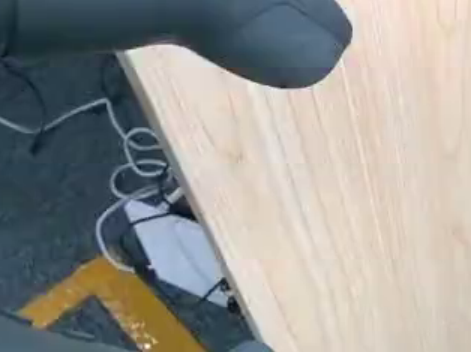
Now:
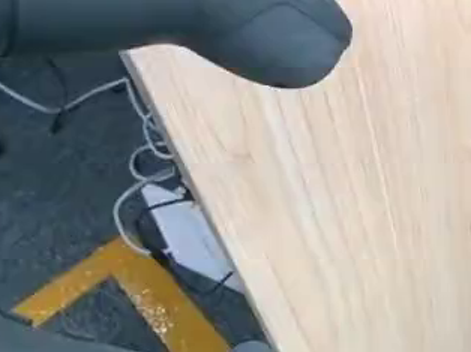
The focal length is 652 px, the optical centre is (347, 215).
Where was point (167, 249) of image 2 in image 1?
[150, 265]
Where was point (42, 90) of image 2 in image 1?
[22, 111]
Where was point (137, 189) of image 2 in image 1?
[118, 206]
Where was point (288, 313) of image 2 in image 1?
[278, 315]
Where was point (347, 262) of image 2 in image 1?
[335, 264]
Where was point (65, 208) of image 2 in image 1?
[46, 228]
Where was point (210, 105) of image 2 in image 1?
[204, 105]
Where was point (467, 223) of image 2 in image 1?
[450, 227]
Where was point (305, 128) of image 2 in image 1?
[294, 129]
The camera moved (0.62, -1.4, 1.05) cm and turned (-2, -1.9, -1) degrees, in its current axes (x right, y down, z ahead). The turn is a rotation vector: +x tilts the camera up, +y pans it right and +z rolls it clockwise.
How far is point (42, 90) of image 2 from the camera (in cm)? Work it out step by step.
In image 1: (22, 111)
Lens distortion: small
With the camera's turn undone = (22, 111) rotated by (2, 1.9, 1) degrees = (49, 84)
Shift in x = 49 − 42 = 7 px, too small to triangulate
Estimated depth ≈ 127.8 cm
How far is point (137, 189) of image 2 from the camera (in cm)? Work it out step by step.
In image 1: (118, 206)
Lens distortion: small
With the camera's turn undone = (118, 206) rotated by (2, 1.9, 1) degrees = (142, 180)
Shift in y = 180 − 189 = -9 px, too small to triangulate
Estimated depth ≈ 106.3 cm
